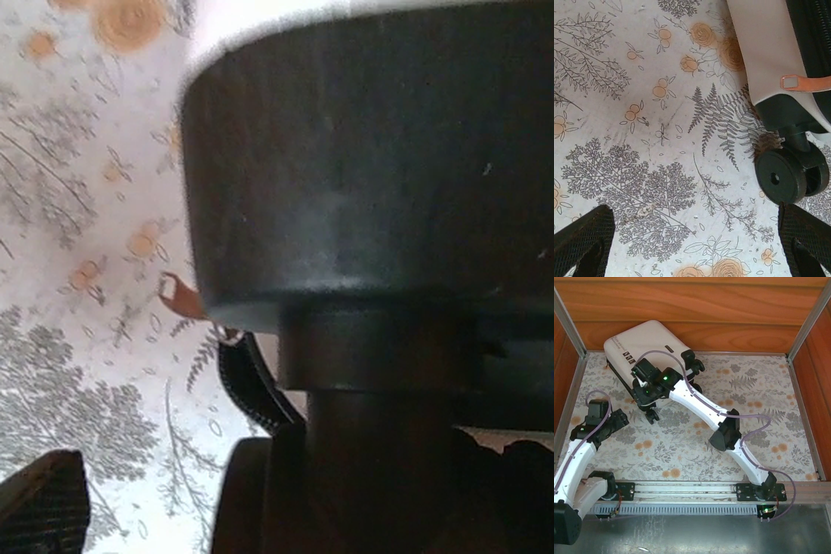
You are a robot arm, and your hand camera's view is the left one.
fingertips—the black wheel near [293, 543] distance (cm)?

2.7

